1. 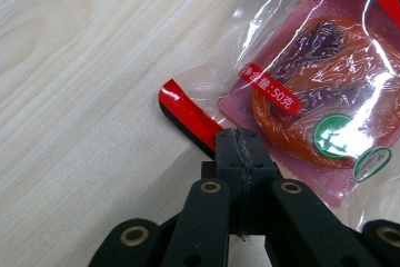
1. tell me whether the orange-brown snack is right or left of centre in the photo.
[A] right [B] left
A
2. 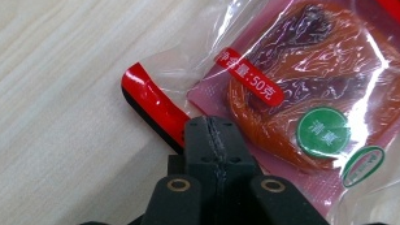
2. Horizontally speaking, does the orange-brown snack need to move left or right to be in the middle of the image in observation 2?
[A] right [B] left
B
